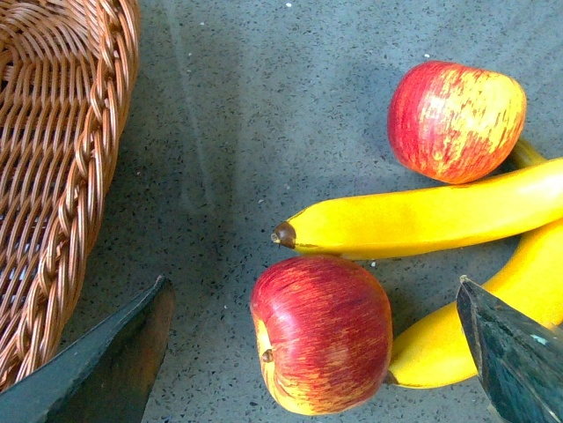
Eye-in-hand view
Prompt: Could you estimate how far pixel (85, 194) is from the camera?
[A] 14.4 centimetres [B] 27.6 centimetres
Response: [A] 14.4 centimetres

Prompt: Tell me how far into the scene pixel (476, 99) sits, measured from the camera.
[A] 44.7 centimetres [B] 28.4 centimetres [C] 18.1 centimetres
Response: [C] 18.1 centimetres

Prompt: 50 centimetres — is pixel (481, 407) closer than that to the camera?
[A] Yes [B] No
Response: [A] Yes

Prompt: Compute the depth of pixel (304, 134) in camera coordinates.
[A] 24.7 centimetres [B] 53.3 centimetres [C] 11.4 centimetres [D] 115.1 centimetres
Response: [A] 24.7 centimetres

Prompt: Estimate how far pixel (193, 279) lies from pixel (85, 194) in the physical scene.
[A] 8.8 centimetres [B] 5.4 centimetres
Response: [A] 8.8 centimetres

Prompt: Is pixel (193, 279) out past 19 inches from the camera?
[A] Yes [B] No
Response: [B] No

